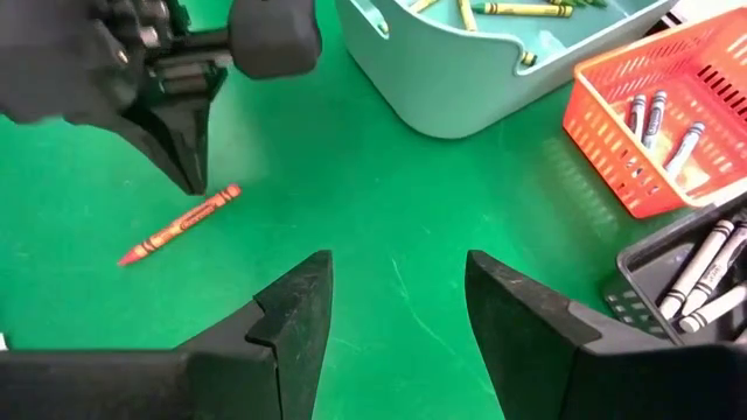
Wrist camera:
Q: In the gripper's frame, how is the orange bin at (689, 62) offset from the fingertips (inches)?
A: 9.6 to the right, then 2.3 up, then 9.0 forward
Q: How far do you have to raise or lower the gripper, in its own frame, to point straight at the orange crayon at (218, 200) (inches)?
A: 1.4 down
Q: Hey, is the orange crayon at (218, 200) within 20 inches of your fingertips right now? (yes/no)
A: yes
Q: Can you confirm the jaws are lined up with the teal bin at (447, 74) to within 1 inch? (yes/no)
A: no
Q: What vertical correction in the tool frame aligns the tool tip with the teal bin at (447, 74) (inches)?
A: 2.0 up
